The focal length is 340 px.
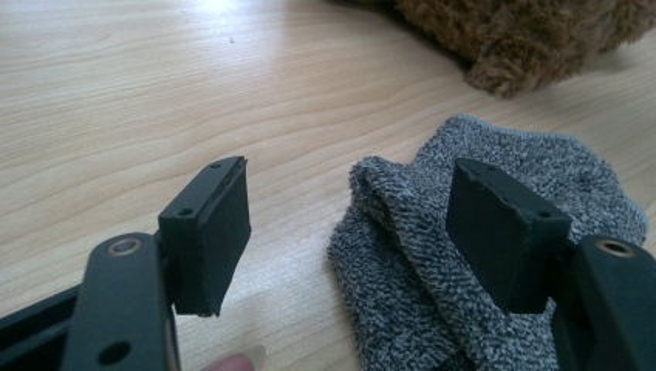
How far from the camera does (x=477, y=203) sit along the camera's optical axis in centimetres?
8.9

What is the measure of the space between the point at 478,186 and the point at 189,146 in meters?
0.144

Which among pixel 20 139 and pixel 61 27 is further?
pixel 61 27

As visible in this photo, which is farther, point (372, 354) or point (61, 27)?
point (61, 27)

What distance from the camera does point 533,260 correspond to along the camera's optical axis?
7.2 centimetres

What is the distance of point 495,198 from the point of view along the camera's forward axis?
0.265 feet

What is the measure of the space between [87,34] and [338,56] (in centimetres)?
16.4

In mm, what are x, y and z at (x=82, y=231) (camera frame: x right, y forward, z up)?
(-105, 143, -19)

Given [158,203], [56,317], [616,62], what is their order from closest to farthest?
[56,317], [158,203], [616,62]

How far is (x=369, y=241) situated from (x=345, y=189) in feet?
0.141

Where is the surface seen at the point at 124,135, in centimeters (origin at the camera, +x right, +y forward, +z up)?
(-10.6, 17.4, 2.6)

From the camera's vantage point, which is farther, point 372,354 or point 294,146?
point 294,146

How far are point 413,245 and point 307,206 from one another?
0.231 ft

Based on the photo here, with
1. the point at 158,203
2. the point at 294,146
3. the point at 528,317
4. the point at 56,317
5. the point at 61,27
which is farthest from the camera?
the point at 61,27

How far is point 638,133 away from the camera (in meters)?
0.237

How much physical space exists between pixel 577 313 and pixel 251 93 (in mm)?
187

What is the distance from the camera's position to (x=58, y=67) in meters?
0.195

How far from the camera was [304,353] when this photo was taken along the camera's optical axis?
0.128 meters

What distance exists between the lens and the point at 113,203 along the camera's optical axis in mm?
152

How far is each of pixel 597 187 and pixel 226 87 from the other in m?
0.203

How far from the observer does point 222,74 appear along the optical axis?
21.0 centimetres

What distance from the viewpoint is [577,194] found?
156 mm

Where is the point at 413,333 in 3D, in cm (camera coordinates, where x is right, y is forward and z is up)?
(3.0, 11.5, -5.1)
